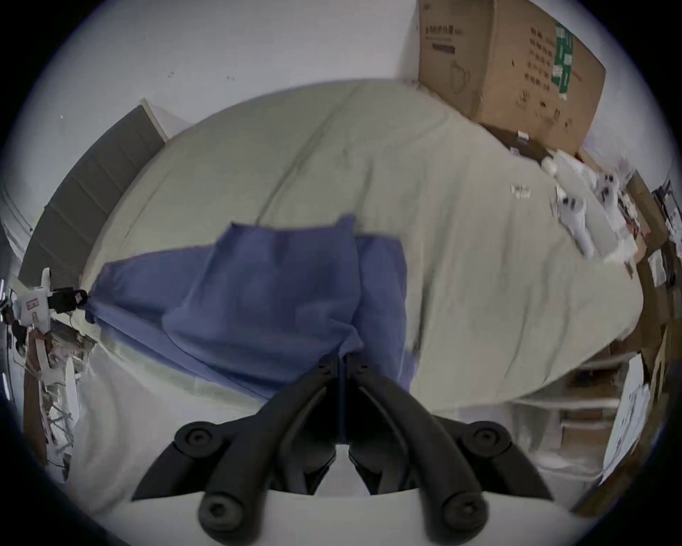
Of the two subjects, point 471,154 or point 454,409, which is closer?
point 454,409

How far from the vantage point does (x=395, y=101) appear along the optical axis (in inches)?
17.51

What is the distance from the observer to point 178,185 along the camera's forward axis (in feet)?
1.206

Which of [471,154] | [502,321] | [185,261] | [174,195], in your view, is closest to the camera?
[502,321]

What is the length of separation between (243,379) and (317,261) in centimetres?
13.7

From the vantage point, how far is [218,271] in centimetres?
20.4

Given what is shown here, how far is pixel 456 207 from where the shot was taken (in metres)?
0.232

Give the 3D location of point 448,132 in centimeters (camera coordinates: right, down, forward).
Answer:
(23.7, -31.0, 33.4)

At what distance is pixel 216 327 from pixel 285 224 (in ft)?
0.485

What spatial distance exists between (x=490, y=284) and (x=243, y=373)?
26.6 centimetres

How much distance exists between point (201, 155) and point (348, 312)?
1.993 ft

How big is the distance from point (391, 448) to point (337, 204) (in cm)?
25.1

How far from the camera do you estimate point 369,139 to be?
32.7 centimetres

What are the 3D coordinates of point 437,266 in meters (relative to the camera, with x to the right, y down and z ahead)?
(0.101, -0.007, 0.197)

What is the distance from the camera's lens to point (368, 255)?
0.656 feet

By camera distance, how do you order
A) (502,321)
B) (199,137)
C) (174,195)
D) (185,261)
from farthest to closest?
1. (199,137)
2. (174,195)
3. (185,261)
4. (502,321)

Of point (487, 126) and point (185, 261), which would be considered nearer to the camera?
point (185, 261)

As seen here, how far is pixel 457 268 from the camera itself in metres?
0.194

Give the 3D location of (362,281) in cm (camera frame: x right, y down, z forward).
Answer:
(2.0, 0.7, 18.2)

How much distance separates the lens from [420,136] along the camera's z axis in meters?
0.325

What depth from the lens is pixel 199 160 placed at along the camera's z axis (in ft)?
1.344

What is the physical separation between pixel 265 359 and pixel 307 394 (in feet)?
0.362

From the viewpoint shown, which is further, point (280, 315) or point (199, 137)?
point (199, 137)
